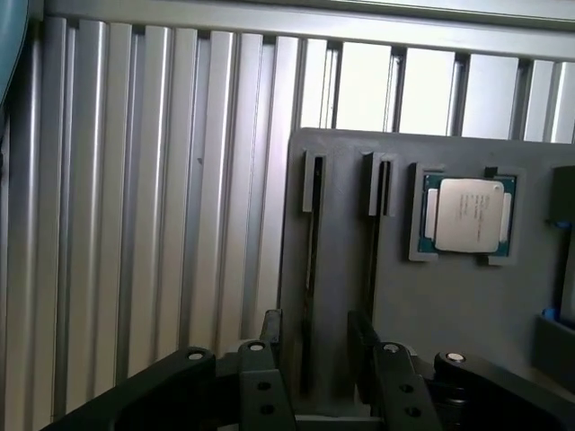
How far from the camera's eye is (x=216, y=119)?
0.718 feet

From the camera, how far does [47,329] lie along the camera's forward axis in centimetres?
22.7

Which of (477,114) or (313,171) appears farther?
(477,114)

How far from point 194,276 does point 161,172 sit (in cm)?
6.9

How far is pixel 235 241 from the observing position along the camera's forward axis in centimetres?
22.4

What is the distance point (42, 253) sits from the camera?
0.22 metres

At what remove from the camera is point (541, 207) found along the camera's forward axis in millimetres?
214

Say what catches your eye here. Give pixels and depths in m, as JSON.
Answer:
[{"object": "ram", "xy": [309, 269], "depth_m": 0.218}, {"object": "processor chip", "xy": [467, 214], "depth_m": 0.201}, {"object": "grey holder", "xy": [350, 224], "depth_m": 0.215}]

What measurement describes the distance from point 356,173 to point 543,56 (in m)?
0.14

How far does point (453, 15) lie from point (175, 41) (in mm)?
171

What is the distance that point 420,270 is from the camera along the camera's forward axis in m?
0.22

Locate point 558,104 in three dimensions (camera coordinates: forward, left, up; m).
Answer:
(0.219, -0.170, 0.072)

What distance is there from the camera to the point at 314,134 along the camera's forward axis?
0.21m

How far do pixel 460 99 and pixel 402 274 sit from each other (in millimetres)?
115

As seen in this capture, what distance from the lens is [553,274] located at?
21.7 cm

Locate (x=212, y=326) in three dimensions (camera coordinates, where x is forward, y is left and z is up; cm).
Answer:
(22.7, 4.8, -6.9)

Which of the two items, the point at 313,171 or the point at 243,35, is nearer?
the point at 313,171
